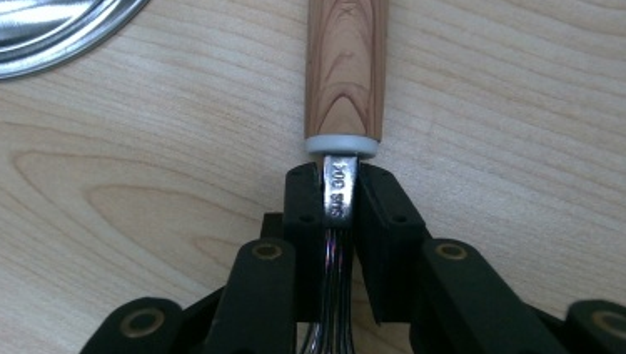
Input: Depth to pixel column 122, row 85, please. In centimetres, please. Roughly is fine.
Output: Roughly 12 cm.
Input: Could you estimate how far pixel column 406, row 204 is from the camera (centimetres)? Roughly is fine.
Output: It's 8 cm away.
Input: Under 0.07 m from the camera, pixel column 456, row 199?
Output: Nope.
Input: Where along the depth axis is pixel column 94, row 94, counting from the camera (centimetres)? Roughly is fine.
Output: 12 cm.
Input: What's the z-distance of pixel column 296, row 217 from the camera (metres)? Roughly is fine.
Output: Depth: 0.07 m.
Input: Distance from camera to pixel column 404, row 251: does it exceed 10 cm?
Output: Nope.
